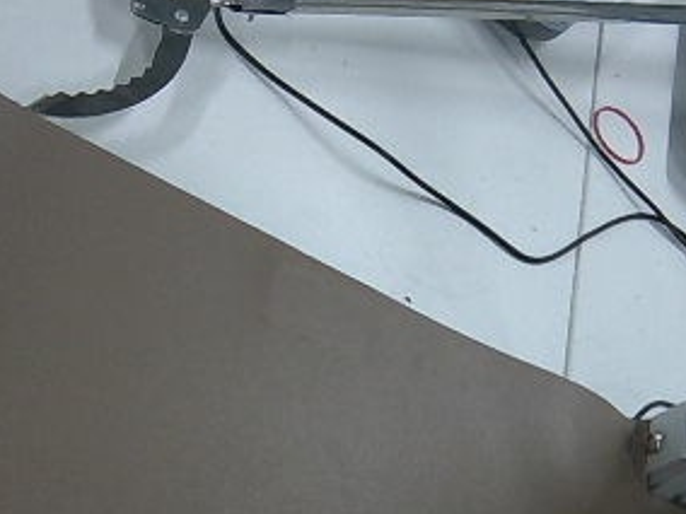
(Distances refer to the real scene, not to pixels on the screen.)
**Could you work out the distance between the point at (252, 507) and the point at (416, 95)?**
Somewhere around 353 millimetres.

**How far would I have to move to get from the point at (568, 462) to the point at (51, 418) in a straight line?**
About 197 millimetres, straight-line.

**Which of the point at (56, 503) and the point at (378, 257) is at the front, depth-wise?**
The point at (56, 503) is closer to the camera.

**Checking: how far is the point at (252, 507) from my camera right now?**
Roughly 345 millimetres from the viewpoint.

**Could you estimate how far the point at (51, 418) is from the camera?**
Approximately 326 millimetres.

